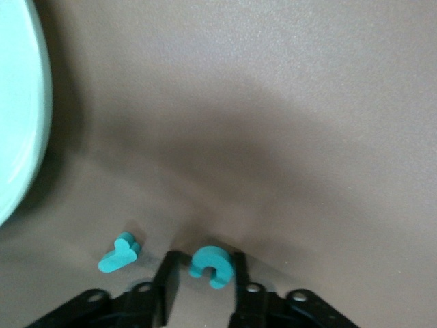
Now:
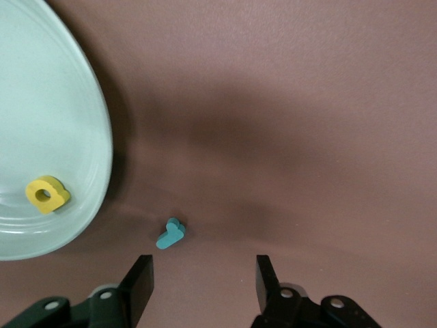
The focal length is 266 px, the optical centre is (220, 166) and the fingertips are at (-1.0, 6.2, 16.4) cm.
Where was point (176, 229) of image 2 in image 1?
[128, 248]
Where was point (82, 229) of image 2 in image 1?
out of view
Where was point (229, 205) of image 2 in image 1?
[202, 225]
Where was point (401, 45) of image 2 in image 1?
out of view
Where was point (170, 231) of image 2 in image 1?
[119, 251]
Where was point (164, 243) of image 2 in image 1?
[109, 265]
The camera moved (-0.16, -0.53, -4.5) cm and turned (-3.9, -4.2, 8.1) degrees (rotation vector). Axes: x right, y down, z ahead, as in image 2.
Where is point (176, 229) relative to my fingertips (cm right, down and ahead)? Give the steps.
Same point in image 1: (128, 248)
Lens distortion: small
Corrected for the turn = (128, 248) rotated by (3.9, 4.2, -8.1) degrees = (161, 237)
Disparity in x = 161 - 176 = -15 px
Pixels from centre = 161 - 220 = -59 px
Depth = (focal length × move right - pixels from centre × move ahead) / disparity = (266 × (-0.16) - (-59) × (-4.5)) / (-15) = (-42.56 - 265.5) / (-15) = -308.06 / (-15) = 20.5 cm
Right of the camera = (x - centre x) × depth / focal length = (176 - 220) × 20.5 / 266 = -3.4 cm
Down from the camera = (y - centre y) × depth / focal length = (229 - 166) × 20.5 / 266 = 4.9 cm
Offset = (right, down, depth) - fingertips = (-3.4, 4.9, 20.5) - (-1.0, 6.2, 16.4) = (-2.4, -1.3, 4.1) cm
Between the fingers? no
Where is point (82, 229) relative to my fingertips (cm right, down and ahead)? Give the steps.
Same point in image 1: out of view, so can't triangulate
Estimated depth ≈ 17.6 cm
Right of the camera ≈ -9.3 cm
Down from the camera ≈ 4.2 cm
Offset = (right, down, depth) - fingertips = (-9.3, 4.2, 17.6) - (-1.0, 6.2, 16.4) = (-8.3, -2.0, 1.2) cm
Between the fingers? no
